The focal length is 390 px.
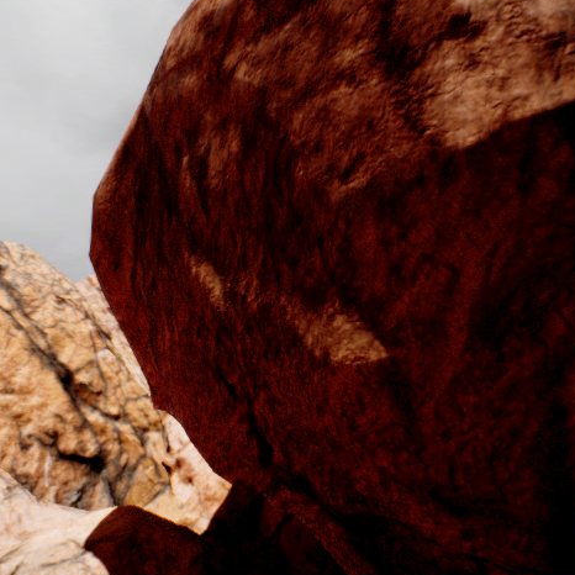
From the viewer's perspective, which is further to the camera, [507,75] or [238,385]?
[238,385]

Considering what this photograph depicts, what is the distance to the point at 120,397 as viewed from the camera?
1029 inches

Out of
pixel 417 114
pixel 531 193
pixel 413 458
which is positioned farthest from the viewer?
pixel 413 458

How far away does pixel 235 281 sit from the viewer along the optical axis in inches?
188

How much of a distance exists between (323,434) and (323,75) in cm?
358

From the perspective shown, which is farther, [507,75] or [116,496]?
[116,496]

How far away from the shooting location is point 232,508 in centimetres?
2335

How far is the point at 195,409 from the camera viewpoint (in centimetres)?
635

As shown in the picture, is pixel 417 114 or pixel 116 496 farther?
pixel 116 496

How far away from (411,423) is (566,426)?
119 centimetres

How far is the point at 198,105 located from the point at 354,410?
4145 millimetres

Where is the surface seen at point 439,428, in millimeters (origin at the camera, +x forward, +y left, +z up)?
(3260, -1341, -1242)

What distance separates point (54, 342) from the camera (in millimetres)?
24313

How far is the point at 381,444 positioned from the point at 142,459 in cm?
2537

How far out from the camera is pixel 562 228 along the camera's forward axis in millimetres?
2656

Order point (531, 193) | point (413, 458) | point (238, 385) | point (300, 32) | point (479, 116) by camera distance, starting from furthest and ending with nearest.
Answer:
point (238, 385) → point (300, 32) → point (413, 458) → point (479, 116) → point (531, 193)

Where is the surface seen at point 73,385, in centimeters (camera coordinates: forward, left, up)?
(2385, 1255, -592)

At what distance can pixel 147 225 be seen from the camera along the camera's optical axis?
669 centimetres

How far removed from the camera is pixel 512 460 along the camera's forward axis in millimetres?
3031

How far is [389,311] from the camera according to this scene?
3352 millimetres

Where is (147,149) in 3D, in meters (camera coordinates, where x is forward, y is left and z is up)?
(6.56, 2.13, 2.09)

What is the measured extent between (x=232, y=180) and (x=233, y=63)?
4.30ft

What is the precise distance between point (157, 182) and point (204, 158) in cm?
161
